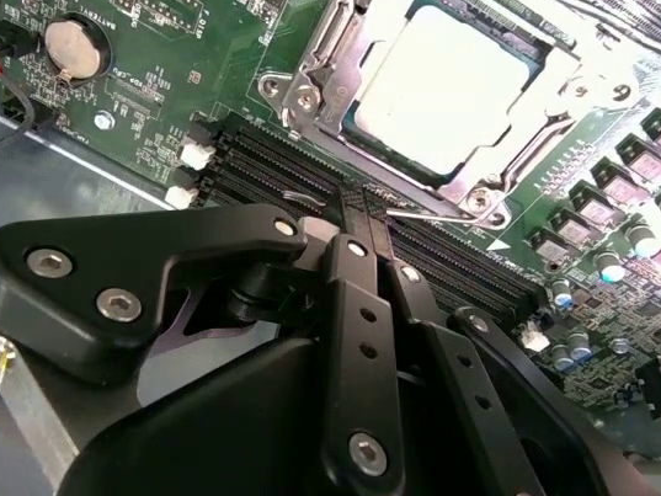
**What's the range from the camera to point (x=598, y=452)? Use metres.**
0.090

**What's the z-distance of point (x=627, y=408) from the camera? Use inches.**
8.9

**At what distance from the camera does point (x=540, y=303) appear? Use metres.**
0.191

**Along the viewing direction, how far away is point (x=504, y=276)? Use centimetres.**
19.6

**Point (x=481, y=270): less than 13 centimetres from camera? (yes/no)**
no

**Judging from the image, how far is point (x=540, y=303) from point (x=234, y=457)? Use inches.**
6.3

